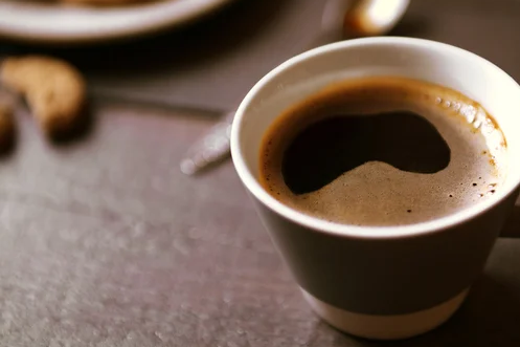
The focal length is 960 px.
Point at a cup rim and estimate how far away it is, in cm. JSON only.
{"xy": [371, 230], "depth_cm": 24.1}
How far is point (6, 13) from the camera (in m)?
0.403
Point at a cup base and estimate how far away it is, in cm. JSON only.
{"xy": [385, 322], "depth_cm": 27.3}
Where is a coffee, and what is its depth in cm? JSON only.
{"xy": [383, 152], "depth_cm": 29.0}
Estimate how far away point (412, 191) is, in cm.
27.6
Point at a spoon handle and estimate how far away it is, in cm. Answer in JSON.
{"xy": [222, 129], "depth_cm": 35.5}
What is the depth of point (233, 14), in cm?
42.5
